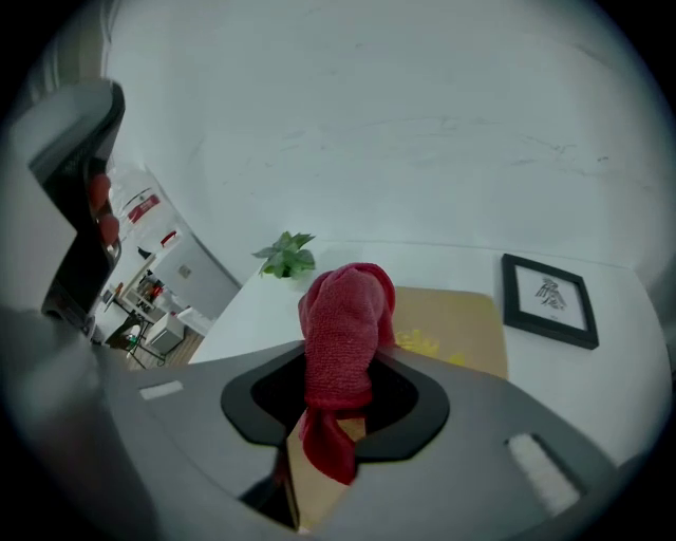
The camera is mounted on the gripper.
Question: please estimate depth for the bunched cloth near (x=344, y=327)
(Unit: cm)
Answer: 8.2 cm

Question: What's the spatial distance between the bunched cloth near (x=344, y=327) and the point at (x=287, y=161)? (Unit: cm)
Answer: 27.0 cm

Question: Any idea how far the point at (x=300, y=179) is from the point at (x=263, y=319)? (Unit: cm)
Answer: 23.8 cm

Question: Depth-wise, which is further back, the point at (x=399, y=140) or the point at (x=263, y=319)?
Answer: the point at (x=263, y=319)

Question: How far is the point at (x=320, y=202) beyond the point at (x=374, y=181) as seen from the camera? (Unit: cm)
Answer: 6.0 cm

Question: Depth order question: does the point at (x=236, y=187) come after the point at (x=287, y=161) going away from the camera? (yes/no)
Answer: yes

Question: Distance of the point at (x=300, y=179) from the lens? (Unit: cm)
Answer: 24.9 cm

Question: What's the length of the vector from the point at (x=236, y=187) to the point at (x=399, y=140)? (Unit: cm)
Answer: 35.6 cm

